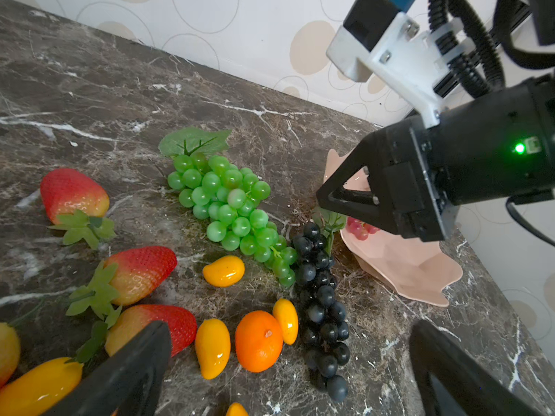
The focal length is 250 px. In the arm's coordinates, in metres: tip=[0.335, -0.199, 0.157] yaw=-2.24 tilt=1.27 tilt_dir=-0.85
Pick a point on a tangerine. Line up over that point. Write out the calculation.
Tangerine: at (259, 341)
Where the gripper would land: (187, 392)
Error right in the image ≈ 0.042 m
Error up in the image ≈ 0.031 m
Image right, in the arm's axes = (cos(yaw), sin(yaw)) = (cos(-2.24), sin(-2.24)) = (-0.620, -0.784)
Image up, in the arm's axes = (-sin(yaw), cos(yaw)) = (0.784, -0.620)
Move = error right * image right + error up * image up = 0.042 * (-0.620, -0.784) + 0.031 * (0.784, -0.620) = (-0.002, -0.052) m
Goal = tip + move = (0.335, -0.199) + (-0.002, -0.052) = (0.333, -0.251) m
Distance to move = sqrt((-0.002)^2 + (-0.052)^2) = 0.052 m
Lined up to begin with (within 0.02 m)? 0.052 >= 0.02, so no
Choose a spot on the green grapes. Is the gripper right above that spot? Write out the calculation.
Green grapes: at (227, 210)
Where the gripper would land: (187, 392)
Error right in the image ≈ -0.009 m (measured parallel to the ground, though from here the point appears right of the landing spot)
Error up in the image ≈ 0.128 m
Image right, in the arm's axes = (cos(yaw), sin(yaw)) = (cos(-2.24), sin(-2.24)) = (-0.620, -0.784)
Image up, in the arm's axes = (-sin(yaw), cos(yaw)) = (0.784, -0.620)
Move = error right * image right + error up * image up = -0.009 * (-0.620, -0.784) + 0.128 * (0.784, -0.620) = (0.106, -0.072) m
Goal = tip + move = (0.335, -0.199) + (0.106, -0.072) = (0.441, -0.271) m
Distance to move = sqrt(0.106^2 + (-0.072)^2) = 0.128 m
Lined up (within 0.02 m)? 0.128 >= 0.02, so no
